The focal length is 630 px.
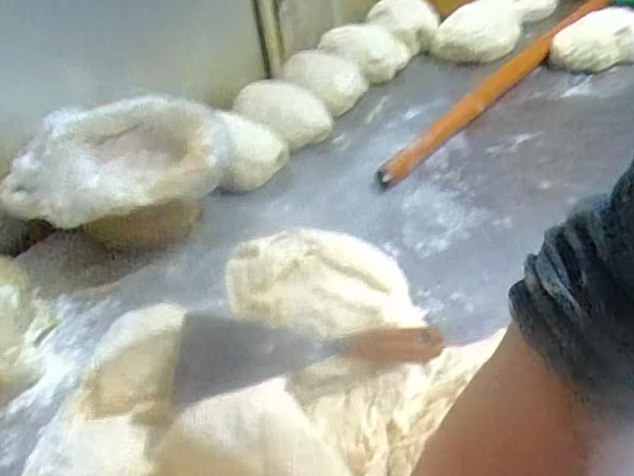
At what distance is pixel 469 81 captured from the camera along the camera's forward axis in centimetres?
101.3

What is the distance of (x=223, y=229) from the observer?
29.43 inches

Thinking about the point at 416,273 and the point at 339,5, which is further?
the point at 339,5

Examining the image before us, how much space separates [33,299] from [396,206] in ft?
1.398

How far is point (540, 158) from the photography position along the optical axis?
827mm

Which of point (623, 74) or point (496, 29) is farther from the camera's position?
point (496, 29)

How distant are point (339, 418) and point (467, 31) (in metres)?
0.766

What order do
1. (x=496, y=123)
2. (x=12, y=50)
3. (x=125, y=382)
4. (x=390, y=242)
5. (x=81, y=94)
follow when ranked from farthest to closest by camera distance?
(x=81, y=94), (x=12, y=50), (x=496, y=123), (x=390, y=242), (x=125, y=382)

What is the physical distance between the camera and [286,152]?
0.824 m

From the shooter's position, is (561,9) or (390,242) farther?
(561,9)

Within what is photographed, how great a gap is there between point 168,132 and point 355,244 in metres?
0.270

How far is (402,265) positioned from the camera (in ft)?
2.268

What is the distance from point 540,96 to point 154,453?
2.465 feet

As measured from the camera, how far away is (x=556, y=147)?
0.843 meters

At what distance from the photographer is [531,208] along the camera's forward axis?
746 mm

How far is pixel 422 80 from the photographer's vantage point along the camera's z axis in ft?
3.286

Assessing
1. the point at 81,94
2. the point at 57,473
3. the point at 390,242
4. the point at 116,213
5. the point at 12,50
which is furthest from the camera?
the point at 81,94

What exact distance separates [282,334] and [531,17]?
0.839m

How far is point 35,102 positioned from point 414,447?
953 mm

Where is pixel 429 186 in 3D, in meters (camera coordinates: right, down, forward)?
(0.144, -0.066, 0.807)

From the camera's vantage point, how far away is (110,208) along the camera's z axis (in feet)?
2.132

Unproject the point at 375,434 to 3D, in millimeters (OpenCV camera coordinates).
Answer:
(44, 150, 479)

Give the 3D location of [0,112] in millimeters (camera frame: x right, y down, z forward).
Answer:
(-562, -224, 1117)
